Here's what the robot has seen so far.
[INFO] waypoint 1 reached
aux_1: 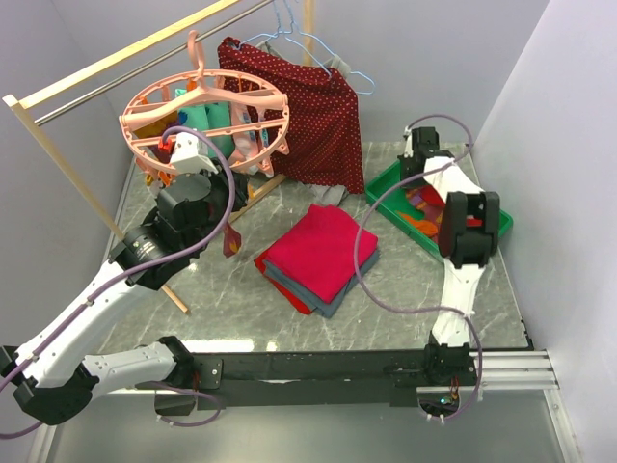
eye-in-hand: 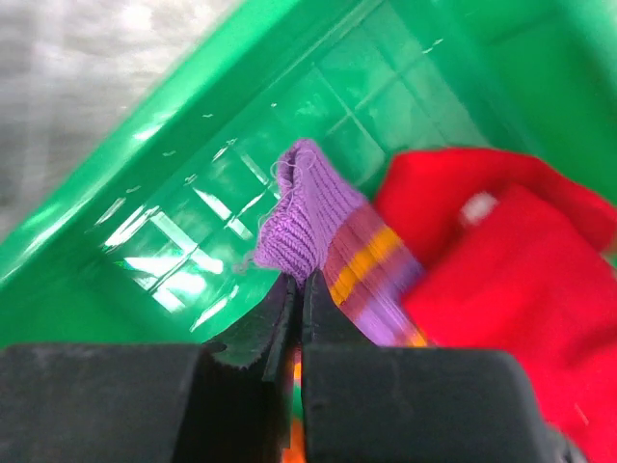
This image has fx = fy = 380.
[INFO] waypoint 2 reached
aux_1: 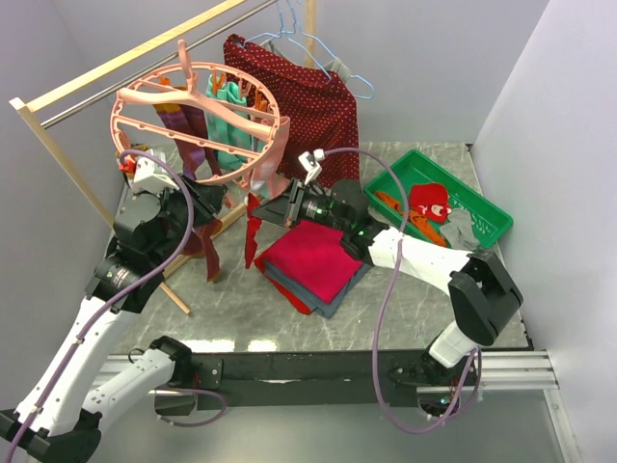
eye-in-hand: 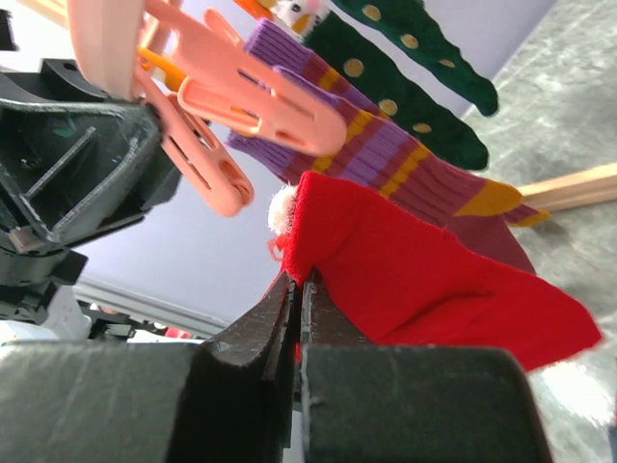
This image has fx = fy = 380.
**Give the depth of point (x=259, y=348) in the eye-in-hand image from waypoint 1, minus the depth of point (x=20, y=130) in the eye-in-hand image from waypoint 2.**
-10.6 cm

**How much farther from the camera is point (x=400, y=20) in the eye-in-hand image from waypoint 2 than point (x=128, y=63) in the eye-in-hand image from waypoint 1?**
14.4 cm

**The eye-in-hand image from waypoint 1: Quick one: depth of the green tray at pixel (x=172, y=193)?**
about 17.5 cm

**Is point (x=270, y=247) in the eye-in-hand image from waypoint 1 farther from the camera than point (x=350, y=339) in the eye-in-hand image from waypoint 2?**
yes

